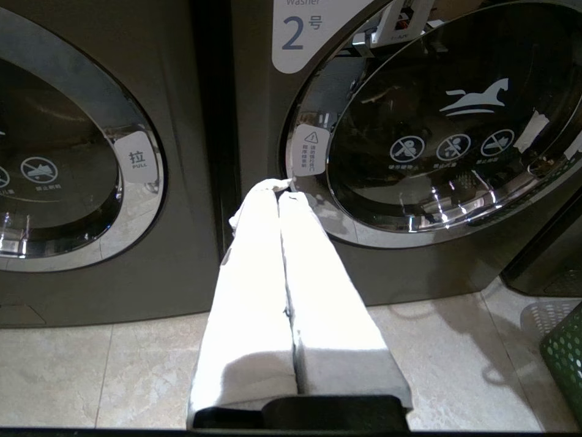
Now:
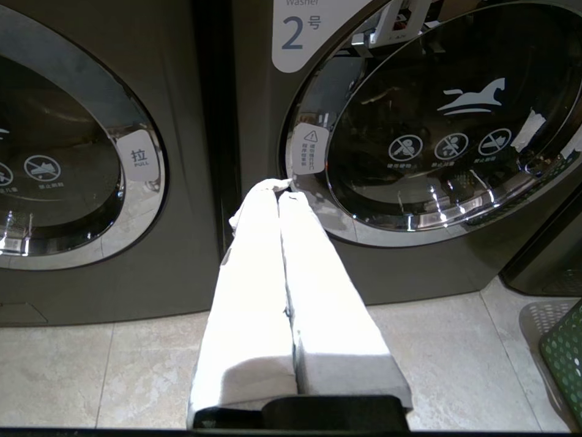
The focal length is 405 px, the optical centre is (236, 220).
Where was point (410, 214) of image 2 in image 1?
[411, 215]
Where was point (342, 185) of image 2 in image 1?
[342, 186]
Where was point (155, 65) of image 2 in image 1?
[153, 65]
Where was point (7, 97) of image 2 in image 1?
[3, 98]
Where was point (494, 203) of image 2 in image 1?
[496, 204]
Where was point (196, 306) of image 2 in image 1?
[196, 307]
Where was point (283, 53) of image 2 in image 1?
[283, 54]
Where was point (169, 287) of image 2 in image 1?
[169, 288]
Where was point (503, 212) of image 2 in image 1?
[505, 213]
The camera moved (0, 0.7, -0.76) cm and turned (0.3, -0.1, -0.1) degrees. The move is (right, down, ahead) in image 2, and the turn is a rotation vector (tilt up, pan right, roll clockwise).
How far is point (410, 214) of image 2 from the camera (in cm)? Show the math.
Same point in image 1: (411, 215)
Lens distortion: small
Corrected for the turn = (411, 215) rotated by (-0.3, 0.1, 0.1) degrees = (412, 217)
Parallax in y = 217 - 214 = 3 px, too small to triangulate
Depth by eye ~ 77.5 cm
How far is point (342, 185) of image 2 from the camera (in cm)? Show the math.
Same point in image 1: (342, 186)
Lens distortion: small
Corrected for the turn = (342, 186) rotated by (-0.3, 0.1, 0.1) degrees = (343, 188)
Parallax in y = 188 - 185 = 3 px, too small to triangulate
Depth by eye ~ 69.8 cm
